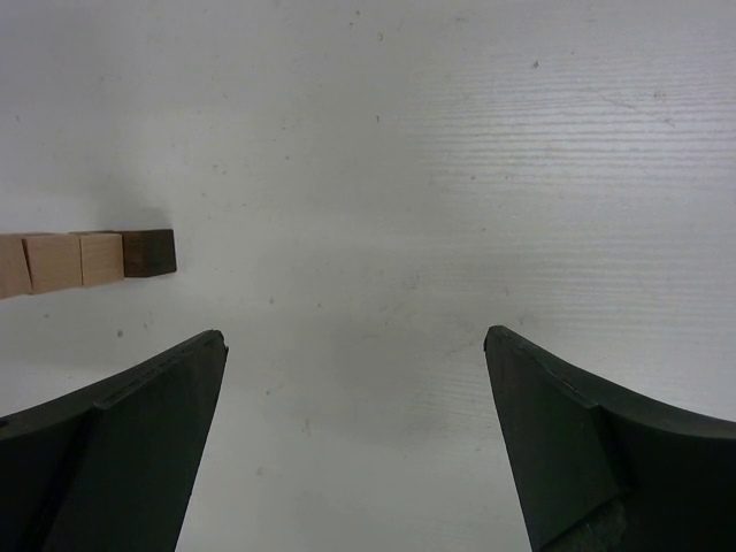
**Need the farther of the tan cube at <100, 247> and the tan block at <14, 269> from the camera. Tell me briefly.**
The tan cube is more distant.

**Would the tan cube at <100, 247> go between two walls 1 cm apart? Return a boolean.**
False

